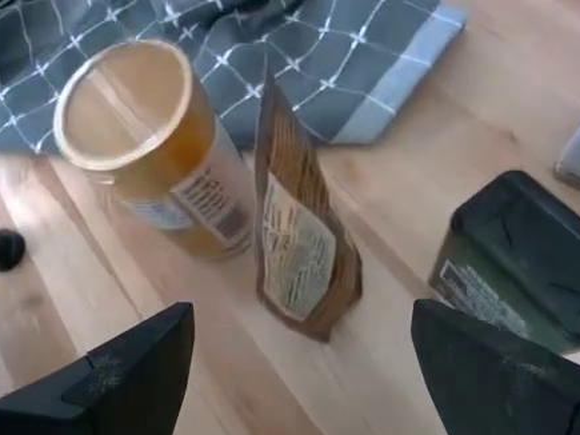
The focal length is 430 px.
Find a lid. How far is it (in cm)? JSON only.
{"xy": [123, 104], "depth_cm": 16.4}
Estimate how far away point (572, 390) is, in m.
0.061
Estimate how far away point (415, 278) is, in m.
0.224
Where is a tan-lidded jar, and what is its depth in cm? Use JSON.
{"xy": [138, 128], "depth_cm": 15.7}
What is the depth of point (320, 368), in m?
0.219
